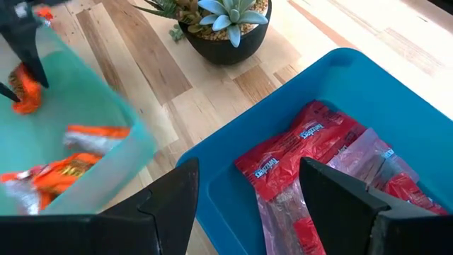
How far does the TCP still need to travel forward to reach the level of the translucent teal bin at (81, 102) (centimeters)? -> 17.9cm
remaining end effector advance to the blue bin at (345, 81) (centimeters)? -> 12.2cm
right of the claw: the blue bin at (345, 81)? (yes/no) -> Yes
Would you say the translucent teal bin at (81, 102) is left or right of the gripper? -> Left
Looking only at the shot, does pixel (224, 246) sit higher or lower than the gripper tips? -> Lower
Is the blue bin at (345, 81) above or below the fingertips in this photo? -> Above
